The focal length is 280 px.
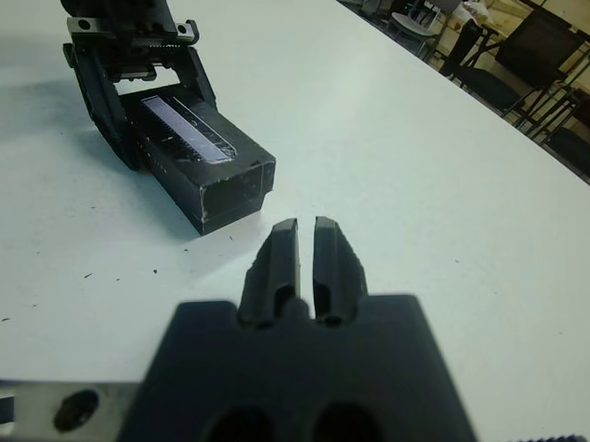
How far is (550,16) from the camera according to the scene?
6.191ft

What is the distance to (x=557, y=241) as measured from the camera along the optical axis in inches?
11.82

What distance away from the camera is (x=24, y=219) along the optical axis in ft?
0.503

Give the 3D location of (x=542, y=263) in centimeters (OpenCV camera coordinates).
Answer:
(24.9, 4.2, 26.6)

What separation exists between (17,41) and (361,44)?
1.592 ft

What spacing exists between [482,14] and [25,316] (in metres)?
3.300

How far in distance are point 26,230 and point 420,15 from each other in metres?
3.985

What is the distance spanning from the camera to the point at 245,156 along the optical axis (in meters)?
0.177

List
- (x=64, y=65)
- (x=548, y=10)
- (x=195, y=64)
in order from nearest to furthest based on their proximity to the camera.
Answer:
(x=195, y=64) → (x=64, y=65) → (x=548, y=10)

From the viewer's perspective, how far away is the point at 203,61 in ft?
1.035

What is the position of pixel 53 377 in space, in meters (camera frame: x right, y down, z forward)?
(-0.103, 0.066, 0.115)

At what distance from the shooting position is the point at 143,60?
0.692 feet

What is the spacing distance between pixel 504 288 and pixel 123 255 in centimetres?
28.6

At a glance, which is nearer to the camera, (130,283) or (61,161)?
(130,283)

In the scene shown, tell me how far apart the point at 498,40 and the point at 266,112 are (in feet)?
9.441

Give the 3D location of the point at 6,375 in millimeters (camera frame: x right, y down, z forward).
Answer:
(-121, 64, 110)

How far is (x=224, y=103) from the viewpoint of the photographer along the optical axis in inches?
10.91

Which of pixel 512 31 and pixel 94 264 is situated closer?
pixel 94 264

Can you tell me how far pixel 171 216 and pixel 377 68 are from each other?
43.2 centimetres

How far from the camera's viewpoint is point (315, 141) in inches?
11.11

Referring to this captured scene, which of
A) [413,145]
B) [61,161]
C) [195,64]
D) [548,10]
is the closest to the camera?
[61,161]

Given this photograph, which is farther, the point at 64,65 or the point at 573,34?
the point at 573,34

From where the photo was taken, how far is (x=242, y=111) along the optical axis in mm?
277
